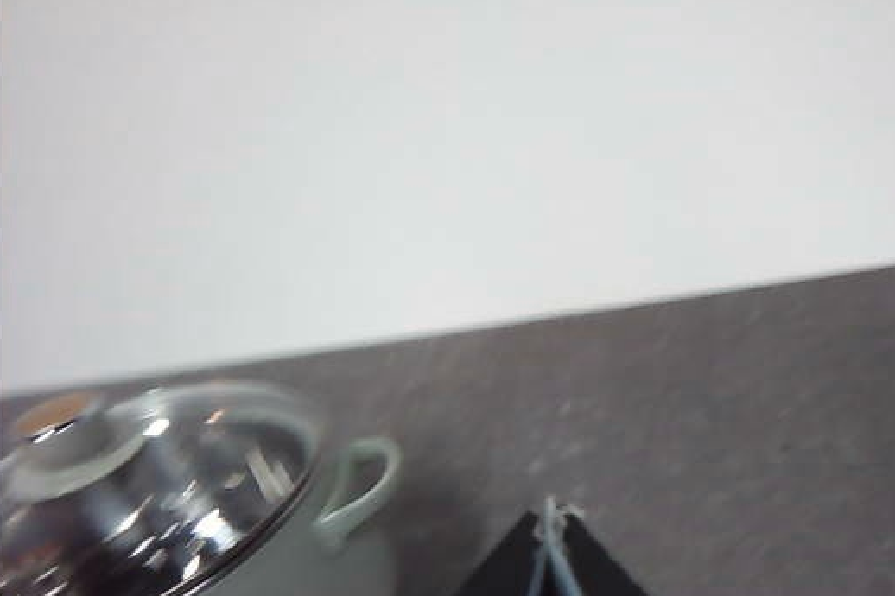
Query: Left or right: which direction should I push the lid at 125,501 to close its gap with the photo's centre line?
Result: Right
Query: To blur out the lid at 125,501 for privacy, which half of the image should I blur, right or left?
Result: Left
